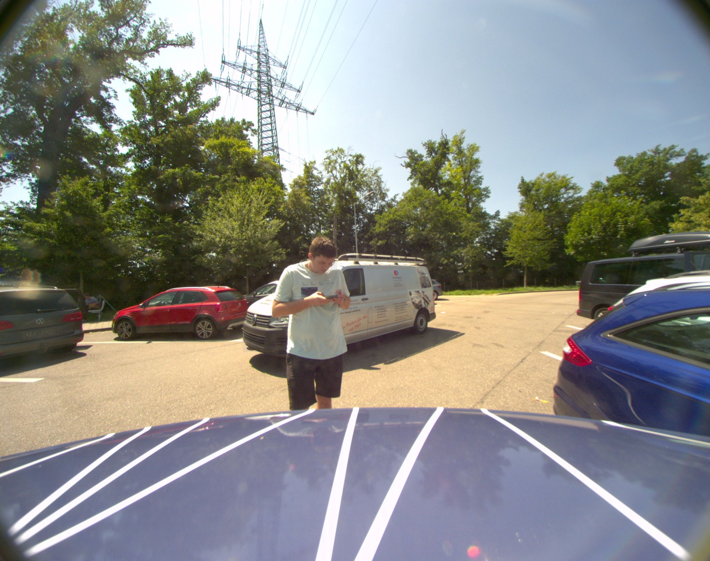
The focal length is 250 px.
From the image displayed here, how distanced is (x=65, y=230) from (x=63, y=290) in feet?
29.3

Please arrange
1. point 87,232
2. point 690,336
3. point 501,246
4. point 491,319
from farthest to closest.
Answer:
point 501,246 > point 87,232 > point 491,319 > point 690,336

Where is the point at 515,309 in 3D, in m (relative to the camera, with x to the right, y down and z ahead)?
(7.77, 1.30, 12.14)

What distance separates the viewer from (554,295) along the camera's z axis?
19.6m

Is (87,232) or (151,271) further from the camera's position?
(151,271)

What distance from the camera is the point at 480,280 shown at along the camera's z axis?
3530 centimetres

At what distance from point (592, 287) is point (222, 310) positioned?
33.8 feet

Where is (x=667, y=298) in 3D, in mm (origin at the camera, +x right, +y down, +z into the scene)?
(4129, 197, 3311)

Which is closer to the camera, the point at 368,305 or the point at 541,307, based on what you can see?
the point at 368,305

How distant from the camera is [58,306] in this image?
5.60 m

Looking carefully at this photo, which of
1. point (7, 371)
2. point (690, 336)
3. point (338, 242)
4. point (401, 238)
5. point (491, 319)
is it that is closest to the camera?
point (690, 336)

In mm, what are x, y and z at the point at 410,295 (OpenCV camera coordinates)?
(1394, 311, 6417)

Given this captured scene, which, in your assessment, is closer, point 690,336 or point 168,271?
point 690,336

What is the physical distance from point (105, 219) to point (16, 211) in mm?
13870

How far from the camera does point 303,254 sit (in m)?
23.0

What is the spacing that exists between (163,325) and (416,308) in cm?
698

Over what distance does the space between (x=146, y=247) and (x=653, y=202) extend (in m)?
75.0

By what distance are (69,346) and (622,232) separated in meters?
36.3

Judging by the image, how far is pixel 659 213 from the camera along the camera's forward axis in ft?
154

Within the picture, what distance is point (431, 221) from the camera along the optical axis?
1205 inches

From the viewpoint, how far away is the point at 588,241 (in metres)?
24.7

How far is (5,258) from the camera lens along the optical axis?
50.4 ft

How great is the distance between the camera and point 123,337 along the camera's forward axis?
710cm
